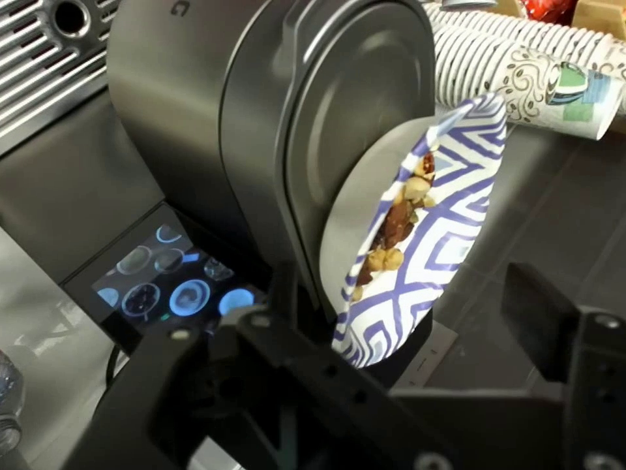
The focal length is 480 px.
**Question:** Find how much deeper pixel (75, 239) is than pixel (293, 134) in this image. Use cm.
**Answer:** ~12.1 centimetres

**Question:** What's the depth of pixel (458, 109) in this frame, in cm?
**Answer:** ~18.5 centimetres

**Question:** Is pixel (162, 249) more distant from the camera than 48 centimetres?
**Answer:** No

